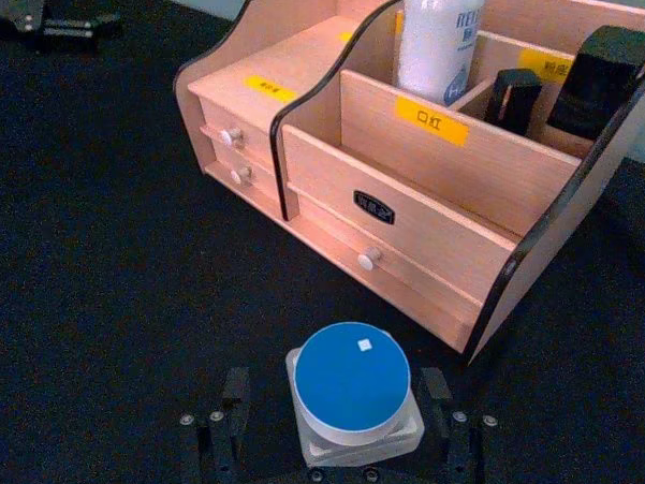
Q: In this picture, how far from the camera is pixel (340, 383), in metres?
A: 0.187 metres.
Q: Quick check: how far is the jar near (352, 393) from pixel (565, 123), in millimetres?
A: Somewhere around 175 millimetres.
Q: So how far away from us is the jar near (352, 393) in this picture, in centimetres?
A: 18.4 centimetres or so.
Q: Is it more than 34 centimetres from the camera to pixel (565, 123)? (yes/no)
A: no
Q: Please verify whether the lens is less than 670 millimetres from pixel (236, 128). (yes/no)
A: yes
